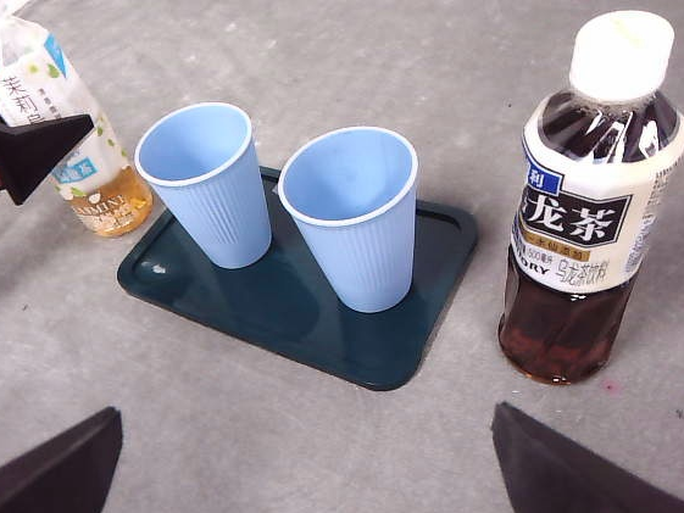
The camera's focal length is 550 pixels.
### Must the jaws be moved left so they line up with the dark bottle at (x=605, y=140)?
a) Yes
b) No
b

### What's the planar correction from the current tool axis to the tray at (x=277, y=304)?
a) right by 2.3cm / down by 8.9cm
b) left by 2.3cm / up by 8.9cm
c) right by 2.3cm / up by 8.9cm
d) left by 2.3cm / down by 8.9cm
d

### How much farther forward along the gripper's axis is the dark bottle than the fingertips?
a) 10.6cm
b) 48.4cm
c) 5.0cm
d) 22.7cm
a

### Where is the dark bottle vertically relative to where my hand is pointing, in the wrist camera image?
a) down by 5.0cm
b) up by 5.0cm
b

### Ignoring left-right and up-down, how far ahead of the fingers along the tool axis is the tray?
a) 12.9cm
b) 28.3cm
b

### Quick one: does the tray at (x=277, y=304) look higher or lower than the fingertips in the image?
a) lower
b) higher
b

